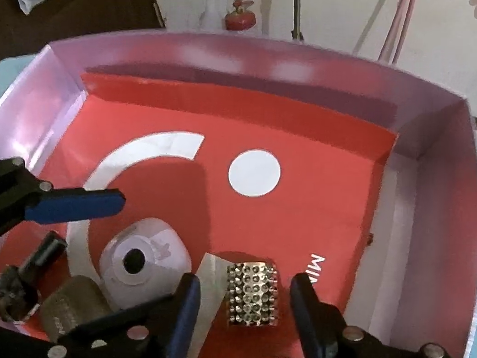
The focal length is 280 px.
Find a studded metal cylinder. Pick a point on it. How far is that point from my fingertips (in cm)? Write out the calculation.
Where the fingertips would meet: pixel (246, 287), depth ≈ 12.9 cm
Studded metal cylinder: pixel (252, 281), depth ≈ 12.7 cm
Forward = object depth - fingertip depth = 12.7 - 12.9 = -0.2 cm
Right of the fingertips ≈ 0.3 cm
Down from the fingertips ≈ -0.4 cm
Straight-line distance = √(forward² + right² + down²) = √((-0.2)² + 0.3² + (-0.4)²) = 0.5 cm
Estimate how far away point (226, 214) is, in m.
0.166
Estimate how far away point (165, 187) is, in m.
0.179
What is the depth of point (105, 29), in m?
0.840
